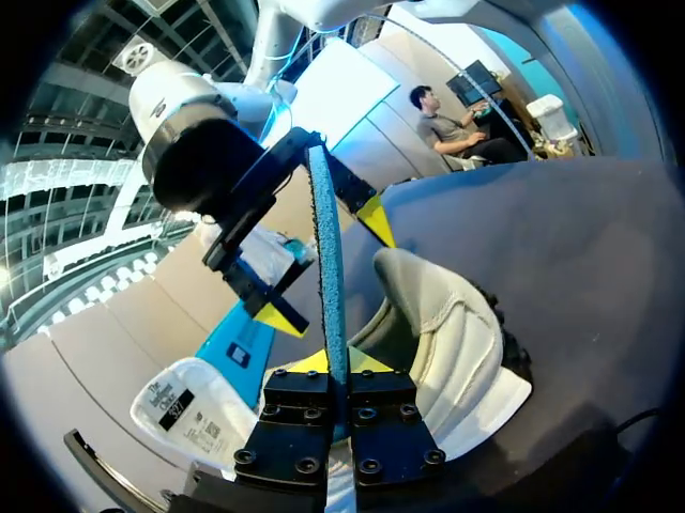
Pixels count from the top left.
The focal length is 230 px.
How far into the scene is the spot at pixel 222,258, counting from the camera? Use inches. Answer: 6.3 inches
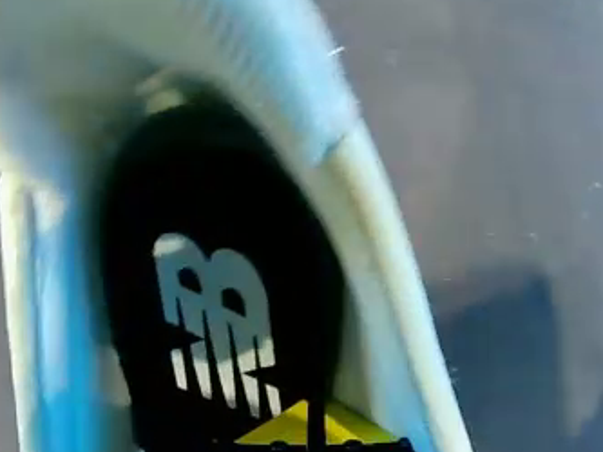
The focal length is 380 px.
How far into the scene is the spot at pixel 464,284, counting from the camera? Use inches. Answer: 5.5 inches
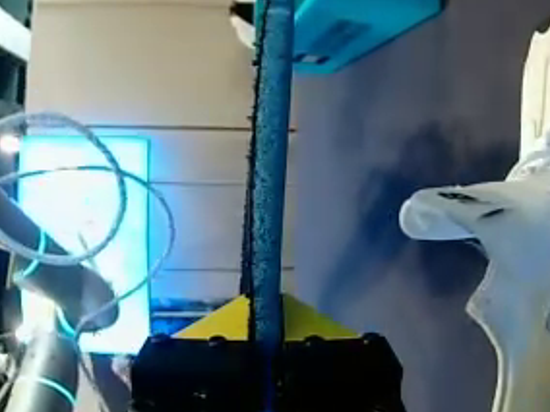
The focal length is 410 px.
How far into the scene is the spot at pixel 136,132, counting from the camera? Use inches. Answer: 74.4 inches
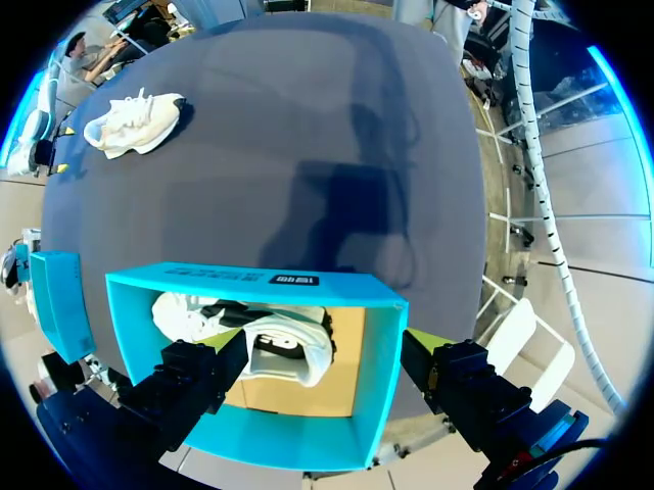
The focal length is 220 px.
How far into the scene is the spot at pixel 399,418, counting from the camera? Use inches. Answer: 13.6 inches
